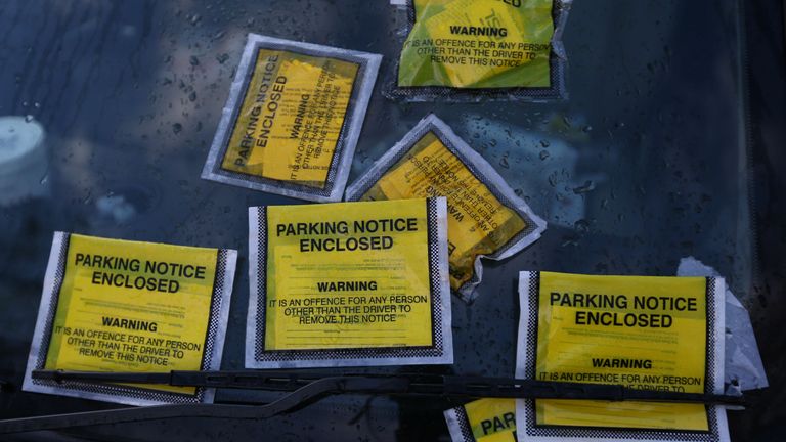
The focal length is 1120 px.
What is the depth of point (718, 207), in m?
0.866
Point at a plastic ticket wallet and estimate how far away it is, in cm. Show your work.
Pixel: (131, 316)
Endpoints: (35, 333), (229, 300)
Size in the image = sqrt((229 - 35)^2 + (333 - 300)^2) = 197 px
Physical size: about 15.5 cm
Distance = focal length * physical size / size in the image = 1120 * 15.5 / 197 = 88.1 cm
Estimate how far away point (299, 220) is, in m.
0.883
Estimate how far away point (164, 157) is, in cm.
90.3
